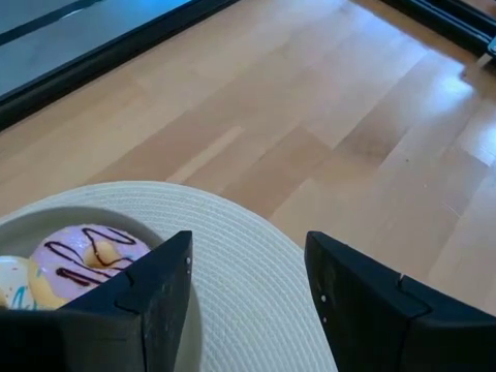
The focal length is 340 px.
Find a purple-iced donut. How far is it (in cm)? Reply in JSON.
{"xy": [87, 252], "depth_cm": 22.0}
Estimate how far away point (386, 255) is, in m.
0.308
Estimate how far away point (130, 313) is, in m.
0.056
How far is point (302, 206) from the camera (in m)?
0.321
